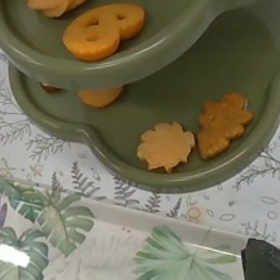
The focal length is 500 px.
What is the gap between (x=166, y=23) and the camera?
0.27 meters

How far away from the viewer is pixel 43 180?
41.3 cm

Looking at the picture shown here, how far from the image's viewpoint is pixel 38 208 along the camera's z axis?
393 millimetres

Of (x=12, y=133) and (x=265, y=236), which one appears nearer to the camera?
(x=265, y=236)

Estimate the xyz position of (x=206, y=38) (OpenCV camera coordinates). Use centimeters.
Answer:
(5.4, -8.3, 41.7)

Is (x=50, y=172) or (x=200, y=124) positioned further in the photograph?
(x=50, y=172)

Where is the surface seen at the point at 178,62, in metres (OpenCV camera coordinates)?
(0.032, -0.063, 0.416)

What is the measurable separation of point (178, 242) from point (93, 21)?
168 millimetres

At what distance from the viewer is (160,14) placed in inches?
10.69

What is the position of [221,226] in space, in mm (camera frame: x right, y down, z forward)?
(59, 63, 357)

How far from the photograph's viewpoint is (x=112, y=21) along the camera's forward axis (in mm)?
266

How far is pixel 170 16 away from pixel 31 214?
204mm

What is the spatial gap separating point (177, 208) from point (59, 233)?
94mm

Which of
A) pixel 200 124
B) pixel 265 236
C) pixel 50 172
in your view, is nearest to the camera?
pixel 265 236

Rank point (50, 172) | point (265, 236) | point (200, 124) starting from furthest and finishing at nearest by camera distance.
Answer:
point (50, 172), point (200, 124), point (265, 236)

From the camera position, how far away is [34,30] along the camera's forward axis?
11.27 inches

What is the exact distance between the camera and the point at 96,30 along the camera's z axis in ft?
0.86

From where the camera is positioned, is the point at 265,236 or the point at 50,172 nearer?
the point at 265,236

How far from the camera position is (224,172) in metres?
0.36

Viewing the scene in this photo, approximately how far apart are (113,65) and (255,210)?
0.16 metres

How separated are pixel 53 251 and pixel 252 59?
0.22 m

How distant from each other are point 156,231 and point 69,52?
6.04 inches

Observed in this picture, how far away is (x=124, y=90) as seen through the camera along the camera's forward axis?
0.42 metres
